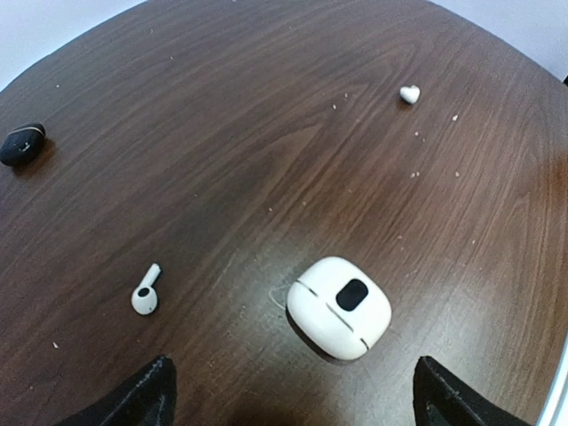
What translation, in cm, carries the fingertip point onto the white earbud? Express it along the camera axes: x right, y down, z forward. (-8.2, -1.2, 5.4)
